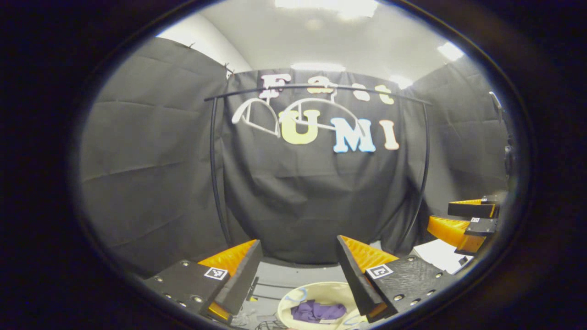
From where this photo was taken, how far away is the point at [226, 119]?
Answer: The point at [226, 119] sits 1.078 metres from the camera.
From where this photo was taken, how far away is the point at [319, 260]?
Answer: The point at [319, 260] sits 1.026 metres from the camera.
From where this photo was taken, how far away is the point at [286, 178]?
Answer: The point at [286, 178] sits 1.044 metres from the camera.
